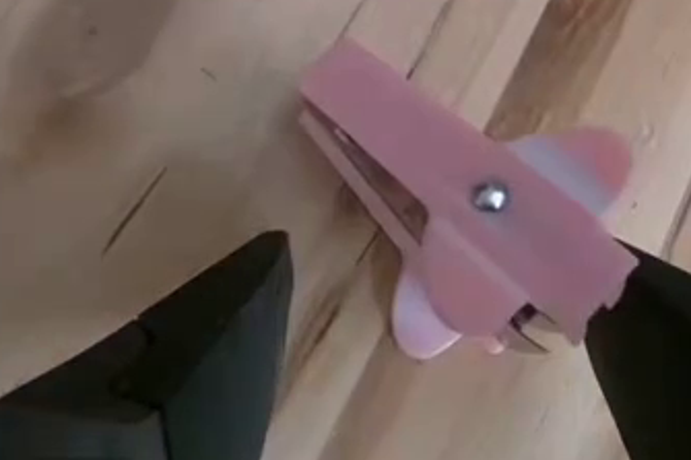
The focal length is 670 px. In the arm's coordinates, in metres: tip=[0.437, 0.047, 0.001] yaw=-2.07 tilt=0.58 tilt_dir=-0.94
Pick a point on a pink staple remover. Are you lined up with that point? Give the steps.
Pink staple remover: pixel (473, 209)
Going straight down, the gripper lands at: (442, 255)
Offset right in the picture ~ -0.004 m
Offset up in the picture ~ 0.006 m
Picture right, in the arm's axes = (cos(yaw), sin(yaw)) = (cos(-2.07), sin(-2.07)) = (-0.479, -0.878)
Picture up, in the arm's axes = (-sin(yaw), cos(yaw)) = (0.878, -0.479)
Move = offset right * picture right + offset up * picture up = -0.004 * (-0.479, -0.878) + 0.006 * (0.878, -0.479) = (0.007, 0.001) m
New position = tip + move = (0.437, 0.047) + (0.007, 0.001) = (0.444, 0.048) m
Distance to move = sqrt(0.007**2 + 0.001**2) = 0.007 m
Lined up (within 0.02 m)? 0.007 < 0.02, so yes
